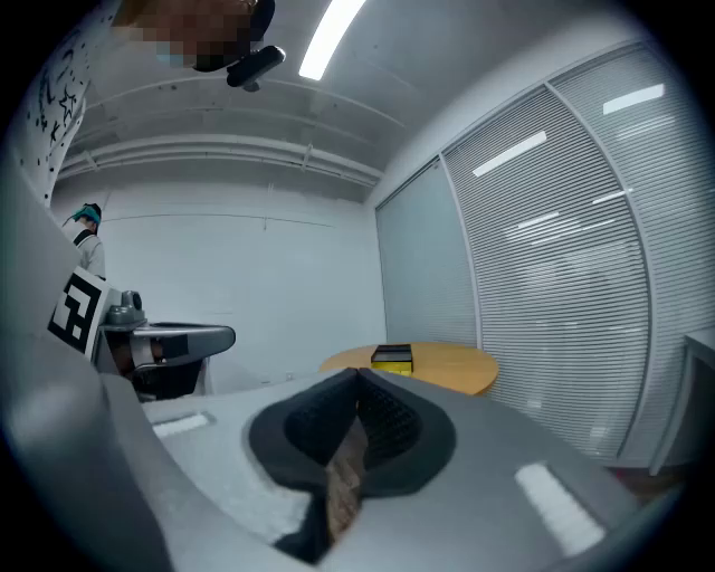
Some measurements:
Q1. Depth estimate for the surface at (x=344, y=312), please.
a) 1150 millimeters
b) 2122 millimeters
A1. b

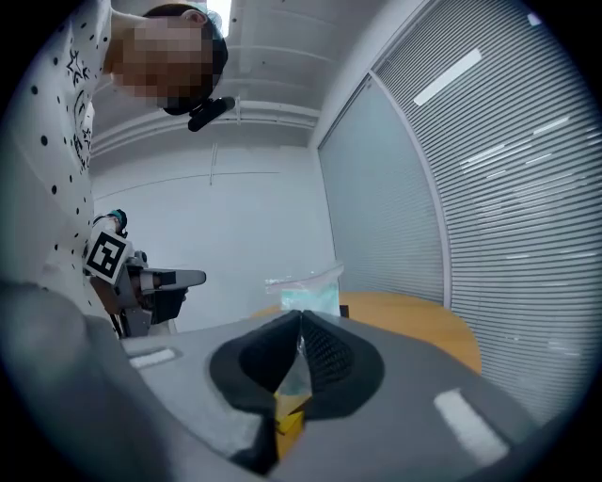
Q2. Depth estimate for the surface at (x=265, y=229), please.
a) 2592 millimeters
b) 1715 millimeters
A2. b

